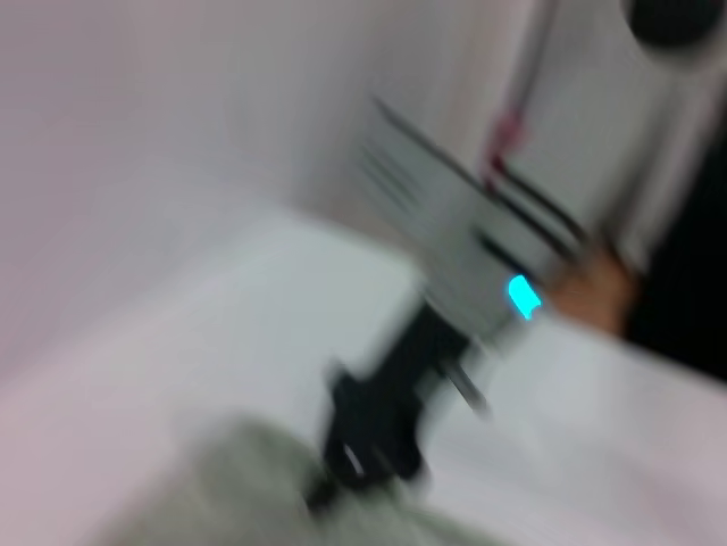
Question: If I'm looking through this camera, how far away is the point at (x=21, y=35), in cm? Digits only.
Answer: 39.0

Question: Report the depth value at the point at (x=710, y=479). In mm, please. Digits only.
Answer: 589

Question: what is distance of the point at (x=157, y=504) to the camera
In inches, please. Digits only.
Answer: 15.7

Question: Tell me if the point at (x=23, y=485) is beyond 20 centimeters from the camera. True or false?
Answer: true

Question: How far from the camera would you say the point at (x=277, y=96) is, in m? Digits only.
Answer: 0.725

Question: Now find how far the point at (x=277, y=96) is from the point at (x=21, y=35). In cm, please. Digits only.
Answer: 35.5

